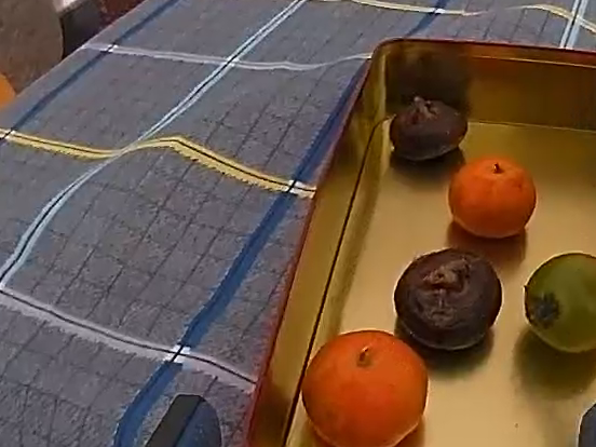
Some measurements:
Operator: the dark fruit at (449,293), width
Report lengths in cm. Roughly is fine. Leave out the unit.
Robot: 4
Operator: Give the 3D distance separating the green fruit at (569,293) and the dark fruit at (449,293). Report lengths in cm. Roughly is fine. Leave out the unit.
Robot: 4
Operator: depth of the green fruit at (569,293)
Report lengths in cm. Roughly is fine. Leave out the unit.
Robot: 23
